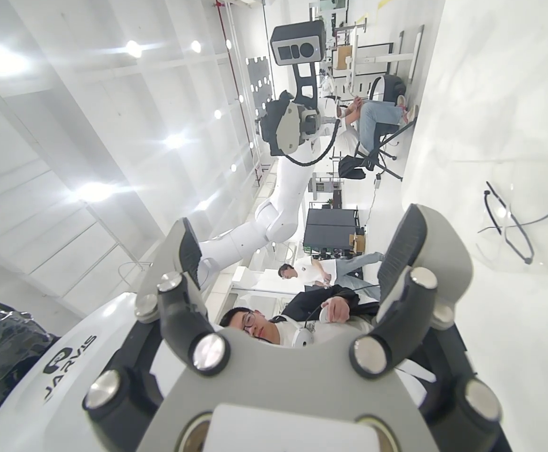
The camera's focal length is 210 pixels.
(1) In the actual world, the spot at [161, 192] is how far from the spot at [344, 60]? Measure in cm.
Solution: That's roughly 413.5 centimetres.
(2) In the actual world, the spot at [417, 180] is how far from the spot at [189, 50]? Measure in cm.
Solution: That's roughly 608.1 centimetres.
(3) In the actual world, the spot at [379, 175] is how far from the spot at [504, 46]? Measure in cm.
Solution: That's roughly 355.5 centimetres.
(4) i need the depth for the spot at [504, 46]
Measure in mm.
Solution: About 180 millimetres.
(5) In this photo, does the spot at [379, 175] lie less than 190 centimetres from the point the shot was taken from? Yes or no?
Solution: No
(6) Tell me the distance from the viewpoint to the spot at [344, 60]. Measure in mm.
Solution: 2197 millimetres.
